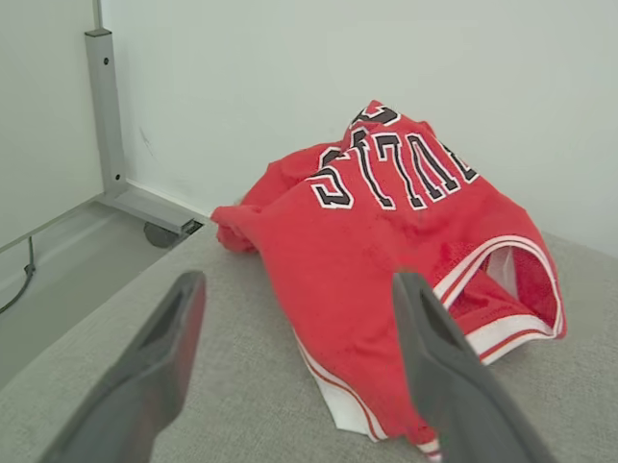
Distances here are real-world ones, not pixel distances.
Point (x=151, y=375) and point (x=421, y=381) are 47 mm apart.
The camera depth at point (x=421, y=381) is 85 mm.
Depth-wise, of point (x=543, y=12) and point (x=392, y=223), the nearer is point (x=392, y=223).
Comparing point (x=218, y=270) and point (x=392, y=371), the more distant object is point (x=218, y=270).
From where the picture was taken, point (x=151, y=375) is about 76 mm away.
